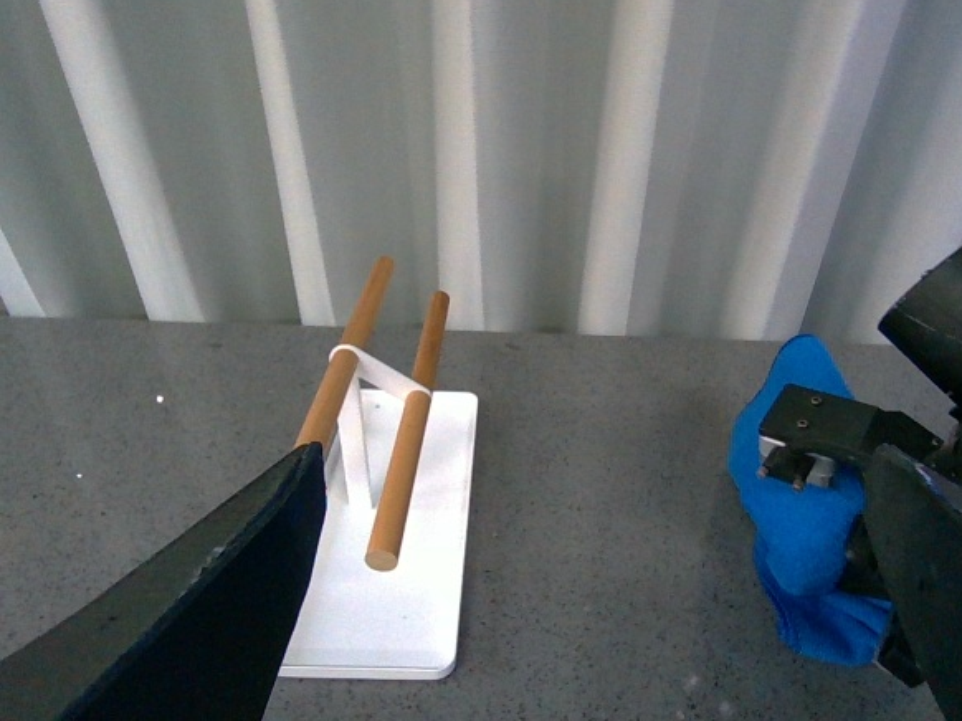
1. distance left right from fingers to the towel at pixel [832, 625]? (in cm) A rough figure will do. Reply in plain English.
Roughly 13cm to the right.
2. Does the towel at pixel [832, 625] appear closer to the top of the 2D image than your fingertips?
No.
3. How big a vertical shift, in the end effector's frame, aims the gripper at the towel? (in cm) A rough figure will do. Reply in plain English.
20cm down relative to the gripper axis.
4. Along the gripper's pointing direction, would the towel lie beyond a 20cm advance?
No
